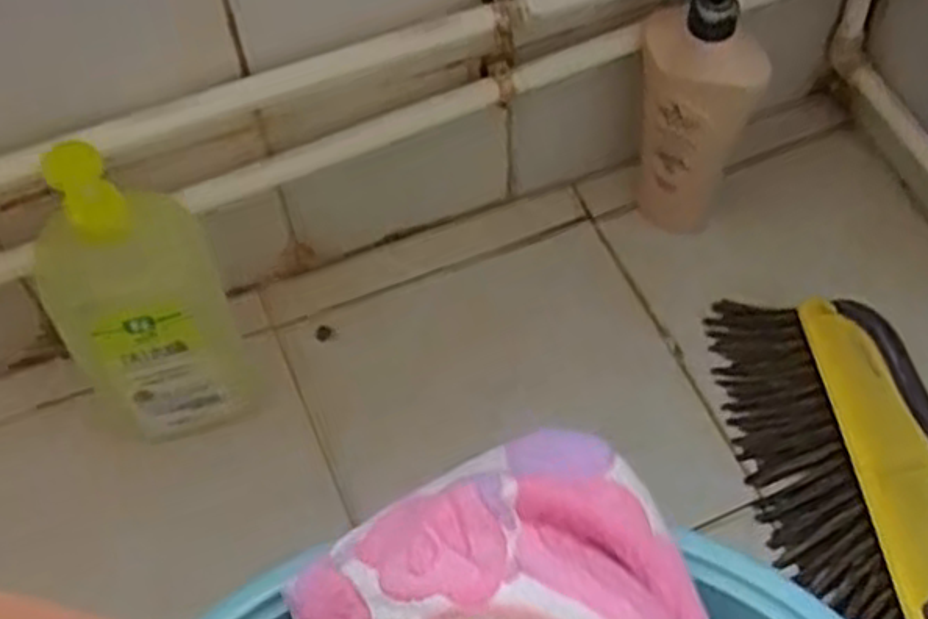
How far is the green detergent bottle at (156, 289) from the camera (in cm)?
72.0
